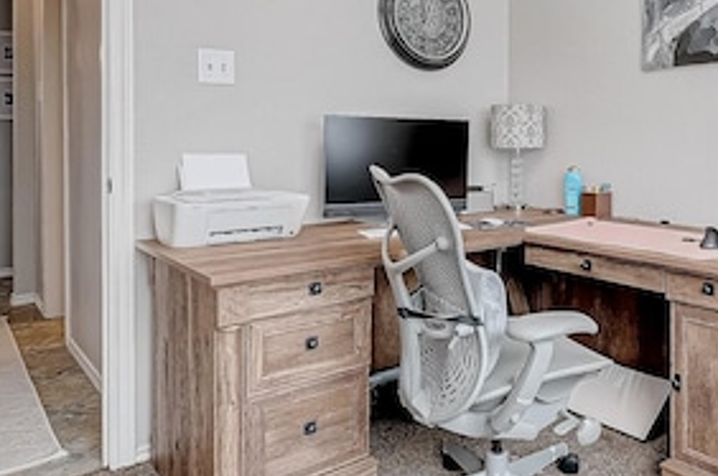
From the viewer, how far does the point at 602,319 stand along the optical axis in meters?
2.80

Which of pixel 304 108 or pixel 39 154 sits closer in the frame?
pixel 304 108

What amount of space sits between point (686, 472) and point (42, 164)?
13.2ft

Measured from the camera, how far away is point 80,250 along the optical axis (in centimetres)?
369

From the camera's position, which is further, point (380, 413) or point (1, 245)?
point (1, 245)

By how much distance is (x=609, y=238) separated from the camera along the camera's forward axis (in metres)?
2.23

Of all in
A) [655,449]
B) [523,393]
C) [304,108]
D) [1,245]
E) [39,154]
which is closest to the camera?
[523,393]

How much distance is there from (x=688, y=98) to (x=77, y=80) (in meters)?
2.91

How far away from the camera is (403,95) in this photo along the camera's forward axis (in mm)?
3033

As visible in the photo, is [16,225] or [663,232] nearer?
[663,232]

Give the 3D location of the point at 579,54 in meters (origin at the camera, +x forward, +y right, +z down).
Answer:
(2.83, 1.03, -0.86)

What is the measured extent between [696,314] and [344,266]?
1082 mm

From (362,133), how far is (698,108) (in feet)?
4.53

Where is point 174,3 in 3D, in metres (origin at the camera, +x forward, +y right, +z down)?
(2.51, -0.64, -0.87)

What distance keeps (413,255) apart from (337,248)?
480 millimetres

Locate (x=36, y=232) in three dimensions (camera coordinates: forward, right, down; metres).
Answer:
(4.92, -1.94, -0.10)

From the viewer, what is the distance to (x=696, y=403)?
190 centimetres

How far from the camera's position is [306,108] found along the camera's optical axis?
2.81 meters

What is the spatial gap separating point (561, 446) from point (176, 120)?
5.78 ft

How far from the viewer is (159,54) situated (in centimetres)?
252

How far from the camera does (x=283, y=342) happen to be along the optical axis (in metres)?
2.05

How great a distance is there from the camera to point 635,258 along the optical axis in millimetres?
1943

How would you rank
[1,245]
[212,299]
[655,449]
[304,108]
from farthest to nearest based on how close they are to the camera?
[1,245], [304,108], [655,449], [212,299]
